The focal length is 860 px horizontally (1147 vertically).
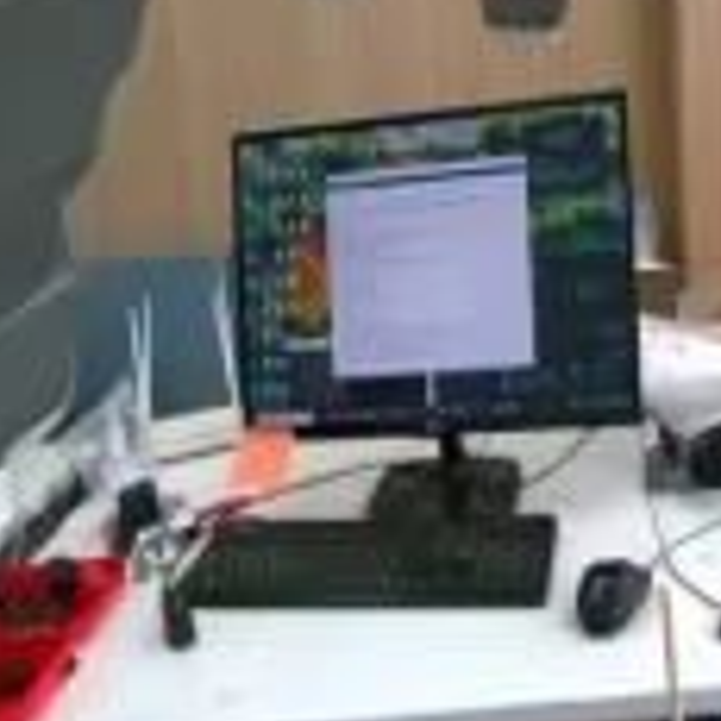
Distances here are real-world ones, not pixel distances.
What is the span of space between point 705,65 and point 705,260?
17.39 inches

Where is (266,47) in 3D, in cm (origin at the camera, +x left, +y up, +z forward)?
(30.1, 76.7, 279.7)

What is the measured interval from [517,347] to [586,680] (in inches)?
15.20

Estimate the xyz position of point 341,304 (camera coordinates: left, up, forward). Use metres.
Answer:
(0.023, 0.059, 1.175)

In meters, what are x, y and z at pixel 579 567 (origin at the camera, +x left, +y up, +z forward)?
(-0.251, -0.178, 0.977)

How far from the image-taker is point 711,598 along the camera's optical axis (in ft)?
2.87

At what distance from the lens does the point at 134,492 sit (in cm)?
123.1

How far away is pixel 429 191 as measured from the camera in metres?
1.13

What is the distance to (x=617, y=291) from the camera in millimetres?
1060

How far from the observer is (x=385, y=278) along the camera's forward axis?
1154 mm

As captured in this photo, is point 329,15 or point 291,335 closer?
point 291,335

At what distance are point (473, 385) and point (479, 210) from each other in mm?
174

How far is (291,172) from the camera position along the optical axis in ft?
3.88

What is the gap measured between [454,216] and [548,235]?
0.411 feet

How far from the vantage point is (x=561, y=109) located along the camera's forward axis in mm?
1067

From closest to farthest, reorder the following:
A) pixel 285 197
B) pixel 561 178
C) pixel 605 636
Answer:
pixel 605 636 < pixel 561 178 < pixel 285 197

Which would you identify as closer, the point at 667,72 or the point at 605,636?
the point at 605,636

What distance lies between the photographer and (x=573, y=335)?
108.2 centimetres

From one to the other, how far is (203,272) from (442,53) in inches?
35.90

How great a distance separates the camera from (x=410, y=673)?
0.86 meters

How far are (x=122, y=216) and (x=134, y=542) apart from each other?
1886 mm

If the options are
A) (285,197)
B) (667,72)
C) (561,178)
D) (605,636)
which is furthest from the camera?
(667,72)

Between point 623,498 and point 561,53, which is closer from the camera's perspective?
point 623,498
